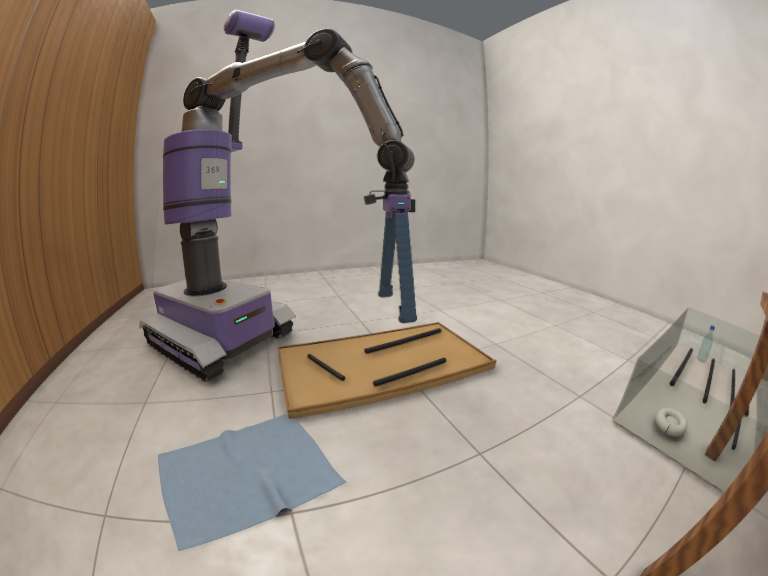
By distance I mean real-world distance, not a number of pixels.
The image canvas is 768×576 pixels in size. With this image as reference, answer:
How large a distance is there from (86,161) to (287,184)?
60.39 inches

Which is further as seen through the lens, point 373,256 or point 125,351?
point 373,256

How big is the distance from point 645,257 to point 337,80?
2.734 m

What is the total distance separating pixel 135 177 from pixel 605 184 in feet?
11.822

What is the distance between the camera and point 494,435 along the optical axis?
0.663 metres

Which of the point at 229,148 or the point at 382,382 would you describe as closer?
the point at 382,382

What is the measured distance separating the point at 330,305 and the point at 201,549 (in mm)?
1371

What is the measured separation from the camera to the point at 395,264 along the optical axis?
270.2cm

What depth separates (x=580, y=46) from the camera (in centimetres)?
140.0

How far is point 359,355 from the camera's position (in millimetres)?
1041

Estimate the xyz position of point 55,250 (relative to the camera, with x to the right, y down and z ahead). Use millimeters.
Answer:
(-1559, -178, 739)

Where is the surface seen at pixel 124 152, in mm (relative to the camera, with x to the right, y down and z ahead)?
(-1896, -990, 1370)

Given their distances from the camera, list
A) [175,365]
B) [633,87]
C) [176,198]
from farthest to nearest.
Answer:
[633,87], [175,365], [176,198]

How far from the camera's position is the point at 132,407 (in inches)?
24.97

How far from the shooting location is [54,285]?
0.732 meters

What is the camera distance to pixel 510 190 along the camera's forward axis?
8.414ft

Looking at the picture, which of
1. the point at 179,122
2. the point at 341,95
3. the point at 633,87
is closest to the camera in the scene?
the point at 633,87

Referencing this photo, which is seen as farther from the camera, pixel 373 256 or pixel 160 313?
pixel 373 256

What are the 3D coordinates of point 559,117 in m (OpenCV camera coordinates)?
(1.469, -1.428, 1.849)

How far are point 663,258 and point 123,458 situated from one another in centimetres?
270.8

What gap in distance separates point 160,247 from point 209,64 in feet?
5.108

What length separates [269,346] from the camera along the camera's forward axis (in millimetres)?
1128

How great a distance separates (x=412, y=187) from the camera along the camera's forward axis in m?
2.559
